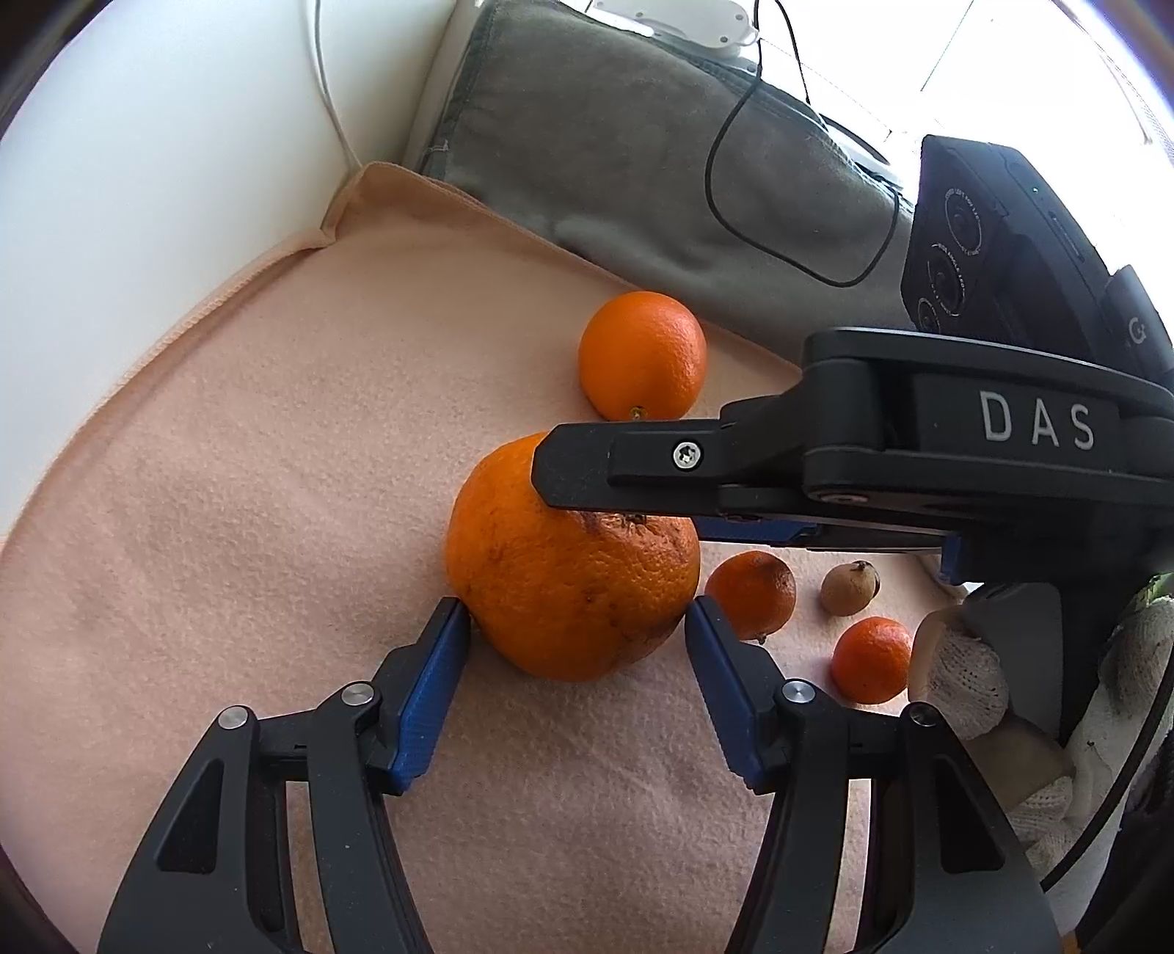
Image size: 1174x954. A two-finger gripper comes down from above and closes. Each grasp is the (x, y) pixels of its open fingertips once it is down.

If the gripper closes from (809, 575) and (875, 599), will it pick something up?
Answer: Yes

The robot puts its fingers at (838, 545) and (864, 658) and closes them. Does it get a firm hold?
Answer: No

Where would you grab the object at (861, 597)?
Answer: [[817, 593], [873, 600]]

